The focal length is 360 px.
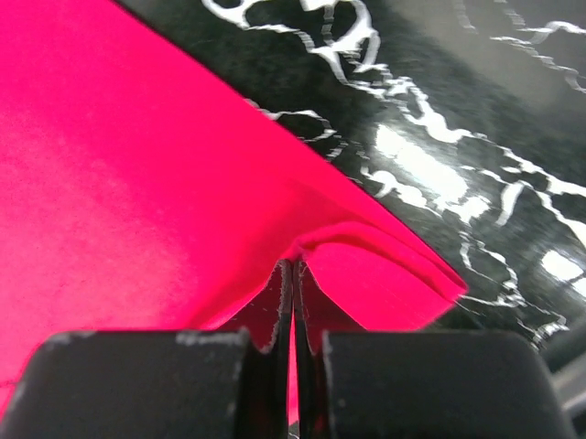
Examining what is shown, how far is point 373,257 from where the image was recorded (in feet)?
0.618

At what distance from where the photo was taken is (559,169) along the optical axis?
0.164 meters

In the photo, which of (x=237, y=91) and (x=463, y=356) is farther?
(x=237, y=91)

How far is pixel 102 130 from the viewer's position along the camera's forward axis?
0.181 m

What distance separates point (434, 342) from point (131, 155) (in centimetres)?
18.6

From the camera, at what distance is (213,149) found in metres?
0.178

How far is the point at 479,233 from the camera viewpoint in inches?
7.10

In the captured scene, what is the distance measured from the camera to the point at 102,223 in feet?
0.666

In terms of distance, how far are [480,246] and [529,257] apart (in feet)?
0.086

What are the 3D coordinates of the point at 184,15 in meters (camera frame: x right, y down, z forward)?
(-0.049, -0.092, 0.156)

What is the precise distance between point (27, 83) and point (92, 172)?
5.1 centimetres

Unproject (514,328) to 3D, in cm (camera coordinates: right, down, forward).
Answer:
(12.3, 6.0, 20.0)

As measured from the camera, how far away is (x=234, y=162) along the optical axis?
0.589 ft

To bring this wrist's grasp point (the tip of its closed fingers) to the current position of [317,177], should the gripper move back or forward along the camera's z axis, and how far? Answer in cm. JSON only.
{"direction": "forward", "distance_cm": 2.8}

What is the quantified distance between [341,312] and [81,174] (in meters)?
0.169

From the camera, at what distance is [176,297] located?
218mm

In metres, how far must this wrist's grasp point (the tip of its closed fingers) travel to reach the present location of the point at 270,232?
0.048

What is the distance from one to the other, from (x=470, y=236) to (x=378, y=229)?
4.7 centimetres

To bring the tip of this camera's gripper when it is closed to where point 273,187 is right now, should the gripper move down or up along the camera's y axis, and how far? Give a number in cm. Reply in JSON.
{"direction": "up", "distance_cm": 3.7}

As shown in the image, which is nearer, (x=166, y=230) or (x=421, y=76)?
(x=421, y=76)

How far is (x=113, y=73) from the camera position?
0.169 meters

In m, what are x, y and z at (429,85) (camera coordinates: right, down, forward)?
(0.058, -0.061, 0.156)

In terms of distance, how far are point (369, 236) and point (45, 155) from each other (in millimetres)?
177

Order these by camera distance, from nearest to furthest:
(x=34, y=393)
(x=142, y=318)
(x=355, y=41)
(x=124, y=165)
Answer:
(x=34, y=393) < (x=355, y=41) < (x=124, y=165) < (x=142, y=318)

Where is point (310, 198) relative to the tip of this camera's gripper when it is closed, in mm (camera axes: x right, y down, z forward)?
(9, -32, 33)

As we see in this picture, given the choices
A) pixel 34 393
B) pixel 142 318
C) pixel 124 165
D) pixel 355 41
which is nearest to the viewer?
pixel 34 393

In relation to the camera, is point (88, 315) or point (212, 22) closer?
point (212, 22)
